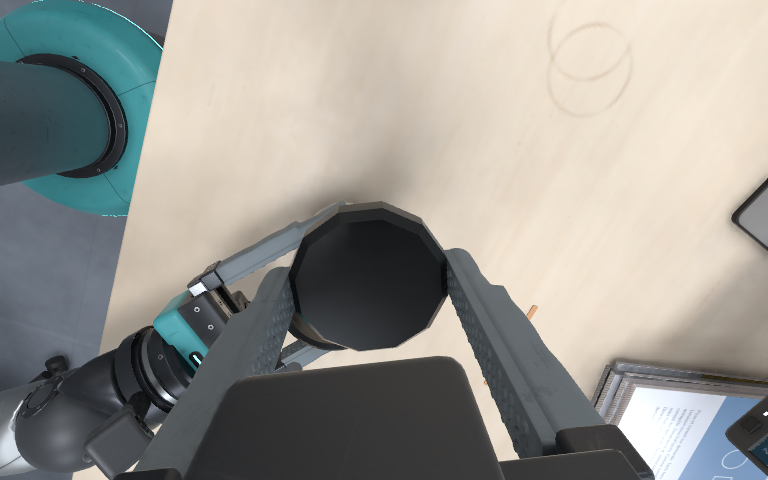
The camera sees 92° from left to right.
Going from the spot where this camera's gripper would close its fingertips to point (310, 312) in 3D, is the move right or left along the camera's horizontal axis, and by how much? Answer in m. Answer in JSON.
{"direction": "left", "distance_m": 0.025}

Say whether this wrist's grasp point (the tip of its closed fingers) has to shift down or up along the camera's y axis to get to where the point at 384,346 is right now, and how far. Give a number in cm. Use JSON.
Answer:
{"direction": "down", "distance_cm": 3.2}

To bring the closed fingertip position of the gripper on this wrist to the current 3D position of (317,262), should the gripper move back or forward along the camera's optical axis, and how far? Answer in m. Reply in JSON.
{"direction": "back", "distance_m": 0.018}

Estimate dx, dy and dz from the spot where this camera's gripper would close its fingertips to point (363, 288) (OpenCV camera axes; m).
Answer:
(-0.002, 0.005, -0.013)

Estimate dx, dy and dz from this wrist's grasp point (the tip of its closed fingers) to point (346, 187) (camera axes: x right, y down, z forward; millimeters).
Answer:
(-27, -63, 168)

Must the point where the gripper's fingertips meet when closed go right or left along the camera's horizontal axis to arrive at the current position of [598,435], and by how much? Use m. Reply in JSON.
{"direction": "right", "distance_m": 0.047}

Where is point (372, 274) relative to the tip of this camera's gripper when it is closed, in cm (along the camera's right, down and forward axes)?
(0.2, -0.1, -1.5)

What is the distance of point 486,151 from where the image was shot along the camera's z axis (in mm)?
331

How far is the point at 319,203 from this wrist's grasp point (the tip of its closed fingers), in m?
0.187

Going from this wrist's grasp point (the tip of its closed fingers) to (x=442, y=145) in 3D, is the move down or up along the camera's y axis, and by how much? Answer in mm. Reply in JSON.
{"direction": "up", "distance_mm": 99}

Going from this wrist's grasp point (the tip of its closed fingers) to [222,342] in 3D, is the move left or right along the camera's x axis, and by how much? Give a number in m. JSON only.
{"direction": "left", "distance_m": 0.042}

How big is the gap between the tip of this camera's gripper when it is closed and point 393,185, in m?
0.182

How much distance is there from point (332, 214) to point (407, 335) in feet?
0.205

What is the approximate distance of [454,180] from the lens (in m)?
0.338

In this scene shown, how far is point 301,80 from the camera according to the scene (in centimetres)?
30.4

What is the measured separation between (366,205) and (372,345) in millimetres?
62

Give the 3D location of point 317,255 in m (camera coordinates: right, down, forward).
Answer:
(-0.027, 0.006, 0.149)

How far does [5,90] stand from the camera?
0.439 meters

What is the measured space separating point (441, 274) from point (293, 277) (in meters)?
0.061

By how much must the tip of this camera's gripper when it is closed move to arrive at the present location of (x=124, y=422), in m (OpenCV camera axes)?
(-0.124, 0.076, 0.019)
